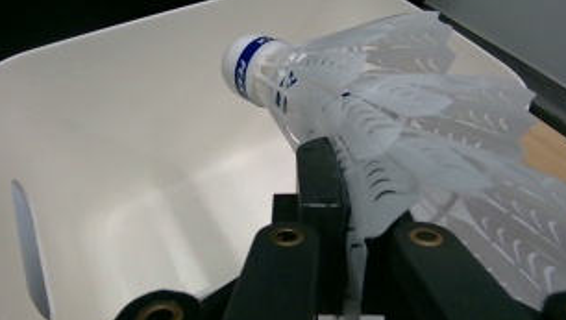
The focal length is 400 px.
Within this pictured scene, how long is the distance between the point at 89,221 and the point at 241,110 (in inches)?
5.57

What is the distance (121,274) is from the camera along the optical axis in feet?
0.942

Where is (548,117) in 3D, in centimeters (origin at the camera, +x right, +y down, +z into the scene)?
(88.2, -14.1, 129.0)

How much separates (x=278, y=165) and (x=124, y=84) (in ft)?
0.472

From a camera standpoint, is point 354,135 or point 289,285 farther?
point 354,135

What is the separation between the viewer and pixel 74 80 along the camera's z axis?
0.815 ft

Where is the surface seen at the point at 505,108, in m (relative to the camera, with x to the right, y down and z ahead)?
(0.076, -0.018, 0.133)

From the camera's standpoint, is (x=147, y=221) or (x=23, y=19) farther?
(x=23, y=19)

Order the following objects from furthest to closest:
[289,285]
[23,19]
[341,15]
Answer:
[23,19], [341,15], [289,285]

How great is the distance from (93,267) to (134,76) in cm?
13.3

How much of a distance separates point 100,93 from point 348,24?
18.6 cm

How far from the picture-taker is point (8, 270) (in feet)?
0.538

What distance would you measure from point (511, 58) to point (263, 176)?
1.370 m

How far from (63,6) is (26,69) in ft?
2.348

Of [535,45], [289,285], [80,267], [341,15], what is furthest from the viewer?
[535,45]

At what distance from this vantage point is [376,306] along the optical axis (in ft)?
0.246

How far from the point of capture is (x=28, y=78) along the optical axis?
231 mm

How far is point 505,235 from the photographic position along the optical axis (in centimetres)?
9.5

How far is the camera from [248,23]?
11.18 inches

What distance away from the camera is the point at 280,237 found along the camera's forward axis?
0.072m

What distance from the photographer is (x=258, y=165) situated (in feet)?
1.161

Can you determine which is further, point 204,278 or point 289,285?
point 204,278

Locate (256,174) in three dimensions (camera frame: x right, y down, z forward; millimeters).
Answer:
(-23, 12, 347)
